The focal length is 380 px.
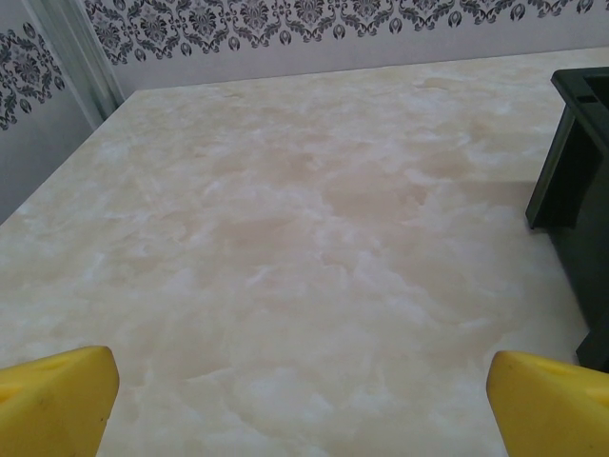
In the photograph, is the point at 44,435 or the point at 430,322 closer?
the point at 44,435

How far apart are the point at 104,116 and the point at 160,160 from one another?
20.1cm

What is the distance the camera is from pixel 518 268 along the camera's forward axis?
200 mm

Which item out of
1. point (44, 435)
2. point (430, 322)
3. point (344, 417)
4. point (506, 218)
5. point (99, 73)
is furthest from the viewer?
point (99, 73)

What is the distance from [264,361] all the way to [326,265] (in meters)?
0.068

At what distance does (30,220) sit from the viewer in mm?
300

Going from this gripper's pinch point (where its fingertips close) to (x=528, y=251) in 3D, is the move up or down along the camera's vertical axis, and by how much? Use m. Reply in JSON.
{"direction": "up", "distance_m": 0.023}

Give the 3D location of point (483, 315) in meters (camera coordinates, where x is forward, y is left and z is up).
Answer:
(0.183, -0.091, -0.041)

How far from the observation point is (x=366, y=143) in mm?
312

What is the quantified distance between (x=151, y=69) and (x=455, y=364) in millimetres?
467

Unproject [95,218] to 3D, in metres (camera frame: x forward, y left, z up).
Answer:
(0.289, 0.157, 0.010)

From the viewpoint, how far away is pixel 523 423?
0.263ft

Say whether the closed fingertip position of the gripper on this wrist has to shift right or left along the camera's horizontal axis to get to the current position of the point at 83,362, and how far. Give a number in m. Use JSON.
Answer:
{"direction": "left", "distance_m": 0.048}

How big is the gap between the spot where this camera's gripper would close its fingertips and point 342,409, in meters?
0.081

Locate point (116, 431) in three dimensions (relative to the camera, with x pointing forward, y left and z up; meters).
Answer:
(0.167, 0.082, -0.090)

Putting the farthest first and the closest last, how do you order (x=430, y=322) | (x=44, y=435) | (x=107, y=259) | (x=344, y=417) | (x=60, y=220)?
(x=60, y=220) → (x=107, y=259) → (x=430, y=322) → (x=344, y=417) → (x=44, y=435)

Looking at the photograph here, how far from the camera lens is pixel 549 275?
0.194 metres

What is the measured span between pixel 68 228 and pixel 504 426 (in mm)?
304

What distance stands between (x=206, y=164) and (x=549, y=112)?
0.961 feet

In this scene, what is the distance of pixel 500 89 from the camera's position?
0.349 m

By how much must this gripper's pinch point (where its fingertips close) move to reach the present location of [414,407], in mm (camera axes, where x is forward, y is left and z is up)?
(63, -48, -40)

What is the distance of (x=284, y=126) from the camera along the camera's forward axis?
14.00 inches

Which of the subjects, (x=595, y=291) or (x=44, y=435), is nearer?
(x=44, y=435)

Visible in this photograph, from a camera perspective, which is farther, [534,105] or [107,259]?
[534,105]

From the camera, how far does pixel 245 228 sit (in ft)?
0.838

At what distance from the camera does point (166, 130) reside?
1.261ft

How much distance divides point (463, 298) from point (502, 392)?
11.1 centimetres
